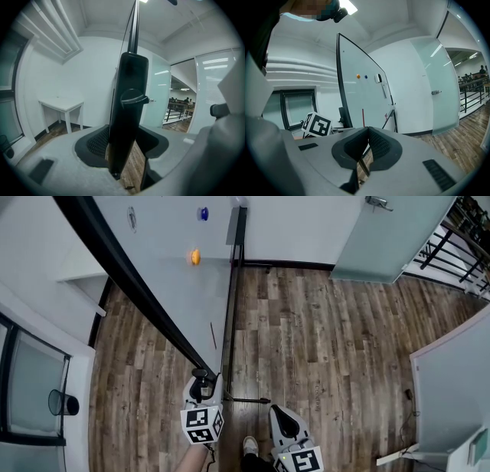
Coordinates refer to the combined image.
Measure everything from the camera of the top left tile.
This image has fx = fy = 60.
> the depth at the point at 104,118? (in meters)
1.36 m
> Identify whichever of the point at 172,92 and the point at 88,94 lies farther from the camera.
The point at 172,92
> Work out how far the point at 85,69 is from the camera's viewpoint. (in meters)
1.16 m
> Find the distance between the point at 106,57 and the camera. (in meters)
1.21 m
